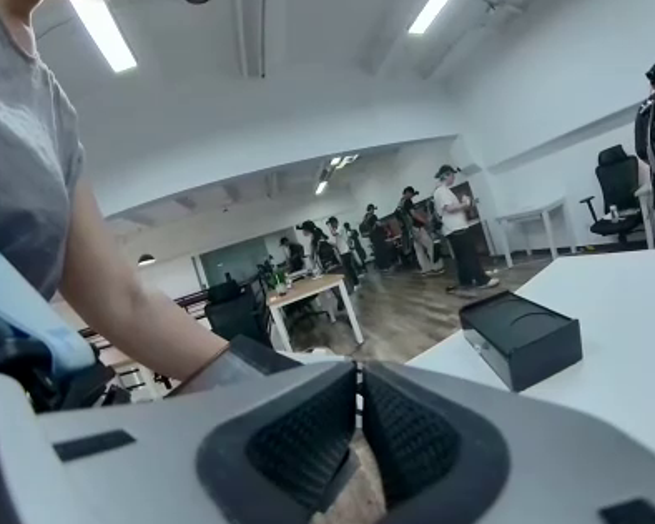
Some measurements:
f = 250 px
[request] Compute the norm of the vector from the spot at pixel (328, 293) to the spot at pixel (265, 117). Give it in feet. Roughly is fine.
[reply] 7
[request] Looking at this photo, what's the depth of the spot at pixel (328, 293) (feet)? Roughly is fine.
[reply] 10
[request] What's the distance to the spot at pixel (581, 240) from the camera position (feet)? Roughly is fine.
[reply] 6
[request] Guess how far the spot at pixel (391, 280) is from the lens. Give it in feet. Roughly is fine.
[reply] 14
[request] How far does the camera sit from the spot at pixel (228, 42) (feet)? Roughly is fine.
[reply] 6
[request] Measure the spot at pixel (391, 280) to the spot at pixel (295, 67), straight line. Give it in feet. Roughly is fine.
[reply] 11
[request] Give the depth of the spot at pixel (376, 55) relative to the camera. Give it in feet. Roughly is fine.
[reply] 8
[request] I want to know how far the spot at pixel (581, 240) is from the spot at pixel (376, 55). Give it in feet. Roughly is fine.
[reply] 10
